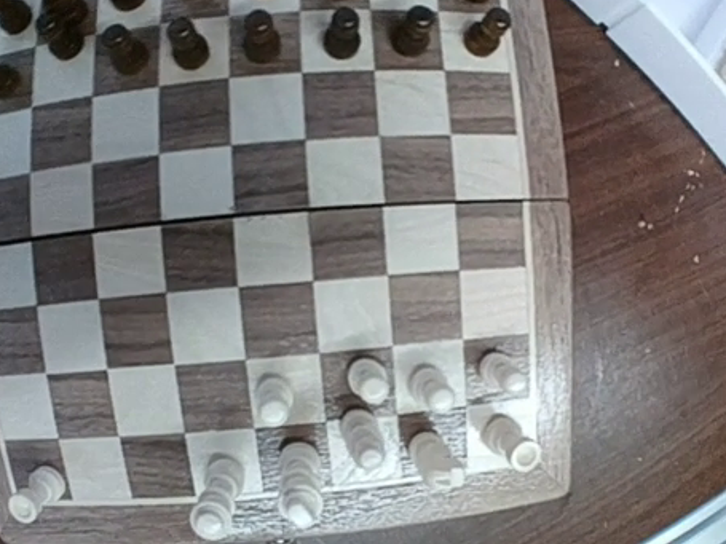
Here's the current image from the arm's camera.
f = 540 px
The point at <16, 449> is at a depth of 204 mm.
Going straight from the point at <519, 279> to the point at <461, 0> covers 131 mm.
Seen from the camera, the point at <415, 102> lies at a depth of 222 mm.
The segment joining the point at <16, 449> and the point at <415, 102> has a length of 237 mm.
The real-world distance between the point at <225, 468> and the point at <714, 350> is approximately 275 mm.
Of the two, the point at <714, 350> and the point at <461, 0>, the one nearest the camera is the point at <461, 0>.
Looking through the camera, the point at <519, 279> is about 228 mm away.
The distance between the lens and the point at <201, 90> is 212 mm.
